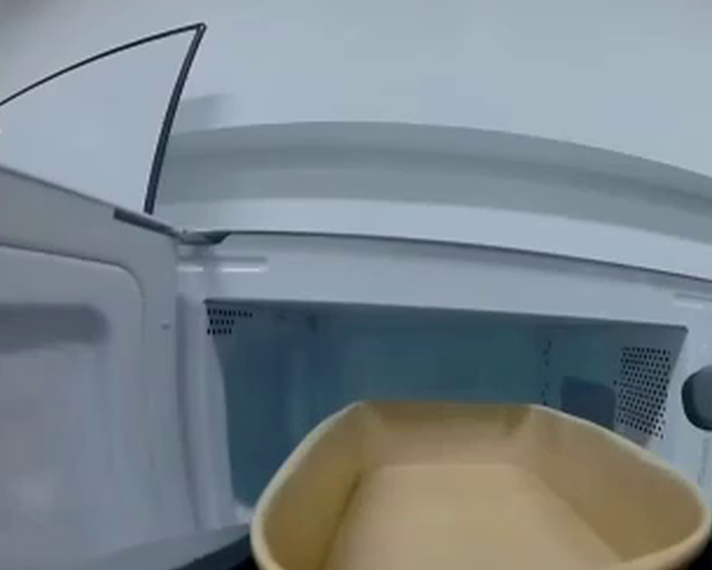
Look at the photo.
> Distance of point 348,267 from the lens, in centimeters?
18.3 cm
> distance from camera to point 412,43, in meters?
0.964 m
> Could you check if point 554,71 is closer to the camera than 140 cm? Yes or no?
yes
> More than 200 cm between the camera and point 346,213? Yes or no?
no
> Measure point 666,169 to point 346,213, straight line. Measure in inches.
37.2 in
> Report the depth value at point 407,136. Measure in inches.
38.2 in
